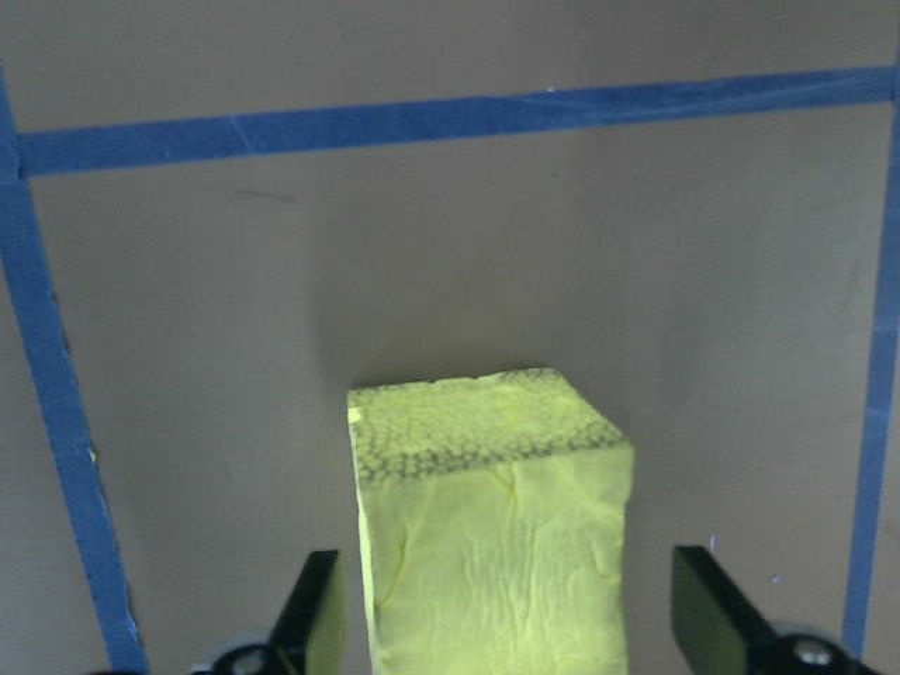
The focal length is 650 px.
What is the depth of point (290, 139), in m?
0.16
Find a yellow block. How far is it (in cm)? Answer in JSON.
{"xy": [495, 478], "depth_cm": 13.2}
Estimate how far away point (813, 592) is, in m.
0.23
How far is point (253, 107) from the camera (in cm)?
15.9
